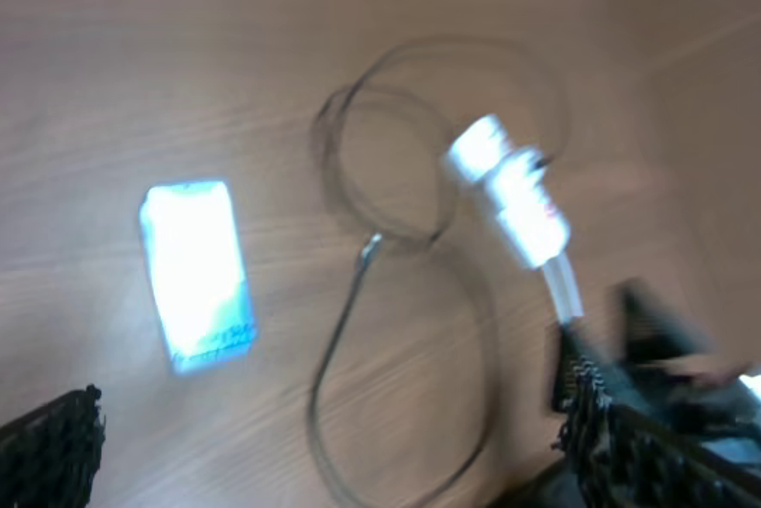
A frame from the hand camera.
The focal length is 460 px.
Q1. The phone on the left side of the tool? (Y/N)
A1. Y

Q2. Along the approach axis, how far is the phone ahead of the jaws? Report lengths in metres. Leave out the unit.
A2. 0.301

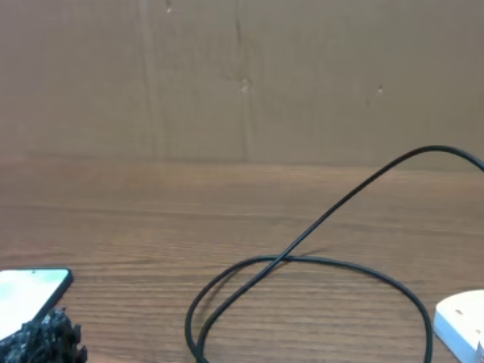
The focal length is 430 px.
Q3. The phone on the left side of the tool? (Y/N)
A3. Y

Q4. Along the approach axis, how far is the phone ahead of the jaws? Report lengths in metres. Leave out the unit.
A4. 0.228

